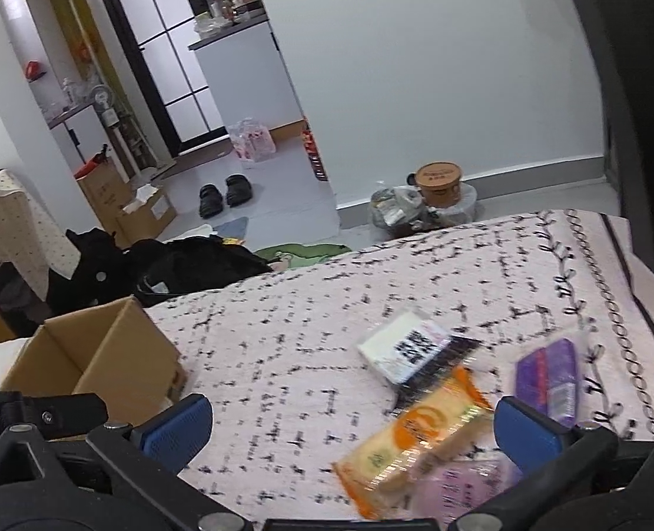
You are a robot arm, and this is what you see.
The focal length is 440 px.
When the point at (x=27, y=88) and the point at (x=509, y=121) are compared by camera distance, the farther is the point at (x=27, y=88).
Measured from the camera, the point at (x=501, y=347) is 28.8 cm away.
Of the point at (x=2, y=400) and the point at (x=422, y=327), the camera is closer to the point at (x=2, y=400).
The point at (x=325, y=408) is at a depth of 30.6 cm.
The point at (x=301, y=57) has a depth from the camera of 119.4 cm.
